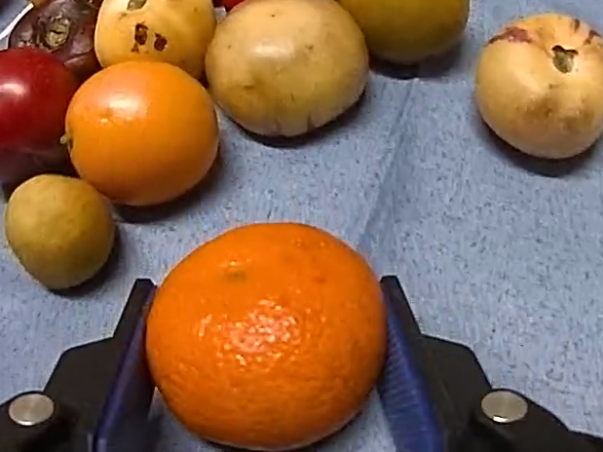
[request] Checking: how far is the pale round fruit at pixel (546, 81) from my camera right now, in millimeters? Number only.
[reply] 138
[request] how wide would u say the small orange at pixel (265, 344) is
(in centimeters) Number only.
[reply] 4.1
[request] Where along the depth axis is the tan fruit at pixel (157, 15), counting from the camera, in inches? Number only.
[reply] 6.4
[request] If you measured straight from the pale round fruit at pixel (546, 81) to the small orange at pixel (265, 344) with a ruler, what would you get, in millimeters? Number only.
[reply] 97
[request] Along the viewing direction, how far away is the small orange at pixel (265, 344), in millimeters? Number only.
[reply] 89
